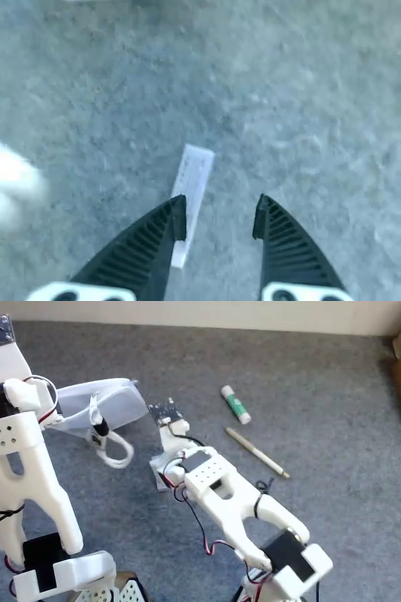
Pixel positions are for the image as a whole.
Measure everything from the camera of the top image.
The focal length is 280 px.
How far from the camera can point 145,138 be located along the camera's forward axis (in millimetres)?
170

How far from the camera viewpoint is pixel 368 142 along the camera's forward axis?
0.15 metres

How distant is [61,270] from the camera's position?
0.17m

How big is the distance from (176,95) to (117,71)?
4.1 centimetres

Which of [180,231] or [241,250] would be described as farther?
[241,250]

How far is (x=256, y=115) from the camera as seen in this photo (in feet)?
0.53

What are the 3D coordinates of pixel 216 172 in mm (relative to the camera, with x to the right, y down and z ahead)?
(5, 13, 162)

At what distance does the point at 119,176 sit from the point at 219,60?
9.2cm

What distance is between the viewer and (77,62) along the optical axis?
181 mm

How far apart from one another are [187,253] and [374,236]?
101mm

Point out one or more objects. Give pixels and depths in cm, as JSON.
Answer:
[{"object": "white flat strip", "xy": [193, 179], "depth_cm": 16.3}]

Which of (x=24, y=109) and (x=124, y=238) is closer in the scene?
(x=124, y=238)

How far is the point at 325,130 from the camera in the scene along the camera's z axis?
0.16 meters

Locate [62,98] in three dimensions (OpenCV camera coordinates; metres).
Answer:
(-0.091, -0.033, 0.179)

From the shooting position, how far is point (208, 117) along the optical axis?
0.17m

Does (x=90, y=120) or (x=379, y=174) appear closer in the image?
(x=379, y=174)

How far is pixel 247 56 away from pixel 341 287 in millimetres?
129

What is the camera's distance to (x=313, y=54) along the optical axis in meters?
0.16
